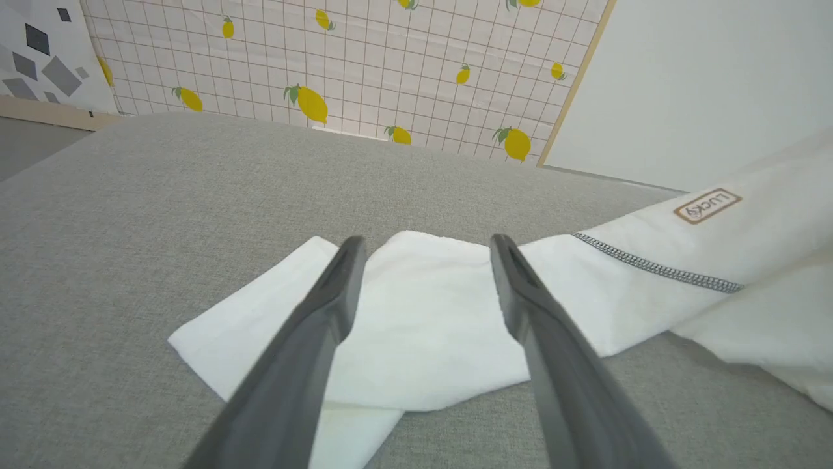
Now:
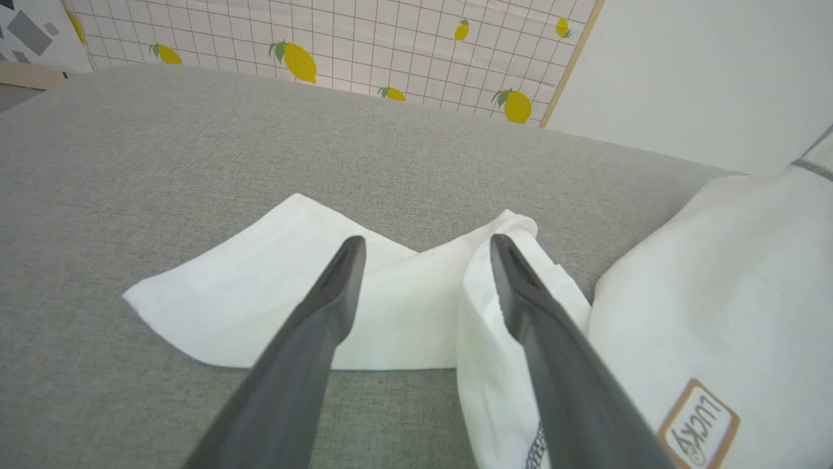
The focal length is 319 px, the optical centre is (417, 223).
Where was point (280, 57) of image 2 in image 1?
[293, 100]
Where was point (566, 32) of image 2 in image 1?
[561, 75]
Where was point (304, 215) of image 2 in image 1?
[321, 255]
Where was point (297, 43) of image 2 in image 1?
[310, 87]
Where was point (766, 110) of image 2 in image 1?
[760, 142]
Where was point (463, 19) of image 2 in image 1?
[464, 65]
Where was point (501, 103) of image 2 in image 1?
[501, 140]
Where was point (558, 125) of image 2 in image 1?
[556, 161]
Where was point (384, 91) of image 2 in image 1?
[390, 130]
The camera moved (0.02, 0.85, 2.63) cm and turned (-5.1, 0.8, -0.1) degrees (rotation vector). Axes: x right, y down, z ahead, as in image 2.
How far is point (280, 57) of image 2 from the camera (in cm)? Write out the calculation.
Same point in image 1: (293, 100)
Lens distortion: small
With the camera's turn undone = (293, 100) rotated by (5.1, -0.8, 0.1) degrees = (283, 65)
Parallax in y = 65 − 57 = 8 px, too small to triangulate
Estimated depth ≈ 81.4 cm
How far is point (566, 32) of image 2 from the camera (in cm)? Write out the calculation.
Same point in image 1: (561, 75)
Lens distortion: small
With the camera's turn undone = (561, 75) rotated by (5.1, -0.8, 0.1) degrees = (563, 40)
Parallax in y = 40 − 32 = 8 px, too small to triangulate
Estimated depth ≈ 76.3 cm
